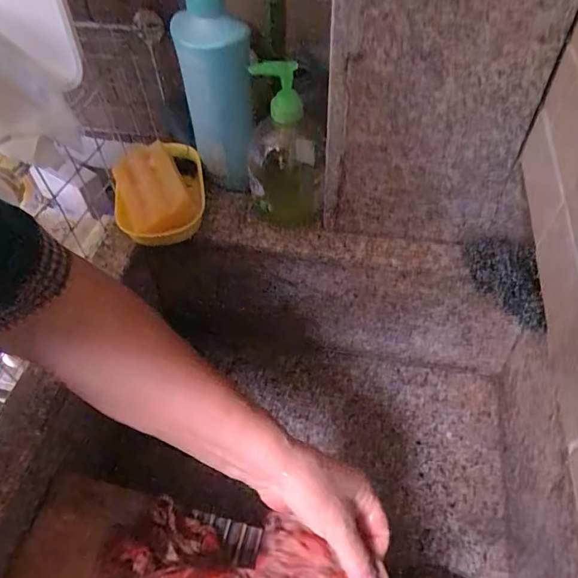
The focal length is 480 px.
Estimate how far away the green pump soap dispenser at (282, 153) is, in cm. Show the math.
Edges: (286, 60), (286, 226)
Real span ≈ 17.2 cm
Span in the image = 226 − 60 = 166 px
Distance from the camera = focal length × real span ÷ span in the image = 480 × 17.2 ÷ 166 = 49.7 cm
